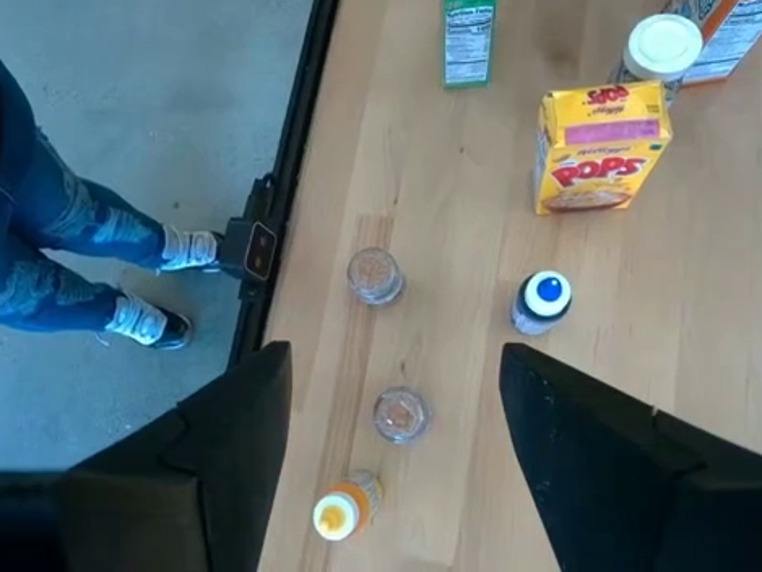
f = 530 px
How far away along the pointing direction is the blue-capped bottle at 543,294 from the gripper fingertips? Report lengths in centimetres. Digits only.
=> 21.2
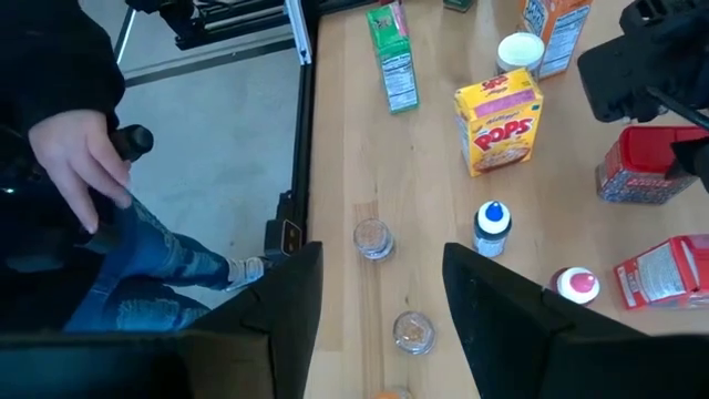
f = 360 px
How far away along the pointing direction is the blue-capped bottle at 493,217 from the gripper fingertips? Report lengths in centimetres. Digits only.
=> 19.8
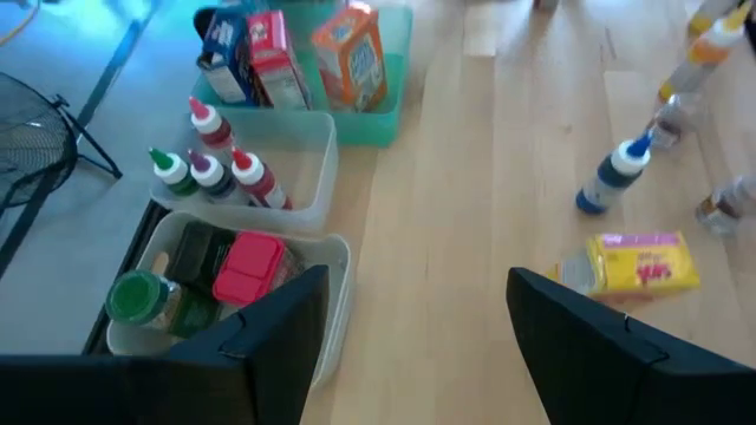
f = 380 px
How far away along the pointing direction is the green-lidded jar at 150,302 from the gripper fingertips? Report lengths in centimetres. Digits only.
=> 16.4
